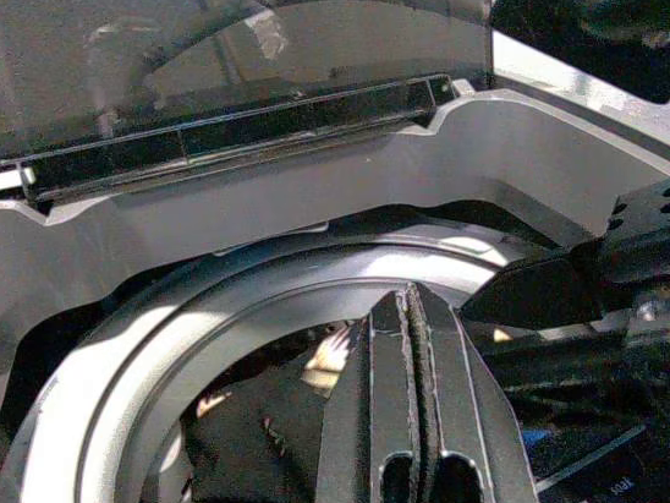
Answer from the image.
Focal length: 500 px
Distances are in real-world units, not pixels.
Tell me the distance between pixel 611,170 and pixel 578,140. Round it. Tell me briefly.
Somewhere around 3 cm.

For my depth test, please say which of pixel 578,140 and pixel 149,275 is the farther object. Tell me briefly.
Pixel 149,275 is further away.

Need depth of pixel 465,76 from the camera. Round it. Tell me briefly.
41 cm or so.

